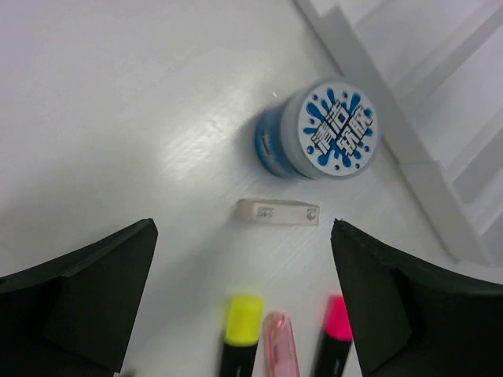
Operator: How much jaw opening does the tiny beige block require?
Robot: 2 centimeters
Operator: What's the span of the tiny beige block along its longest direction?
[A] 6 centimeters
[B] 3 centimeters
Robot: A
Operator: Compare the depth of the round blue-white pot and the pink stub. Which is farther?
[A] the round blue-white pot
[B] the pink stub
Robot: B
Operator: Distance between the pink stub at pixel 279,349 and the yellow-tipped marker at pixel 240,330 please
[A] 3 centimeters
[B] 4 centimeters
Robot: B
Operator: Any idea how far the round blue-white pot at pixel 328,129 is from the tiny beige block at pixel 278,211?
[A] 14 centimeters
[B] 7 centimeters
[C] 3 centimeters
[D] 2 centimeters
Robot: B
